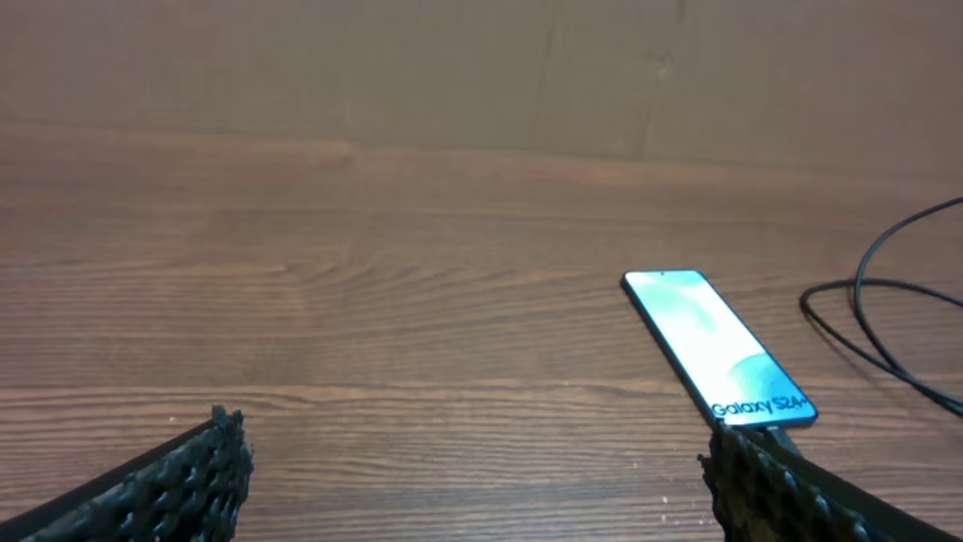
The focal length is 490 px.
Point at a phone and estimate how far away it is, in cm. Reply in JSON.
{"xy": [715, 347], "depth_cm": 35.3}
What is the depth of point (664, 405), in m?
0.316
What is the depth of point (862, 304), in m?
0.434
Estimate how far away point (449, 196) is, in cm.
50.8
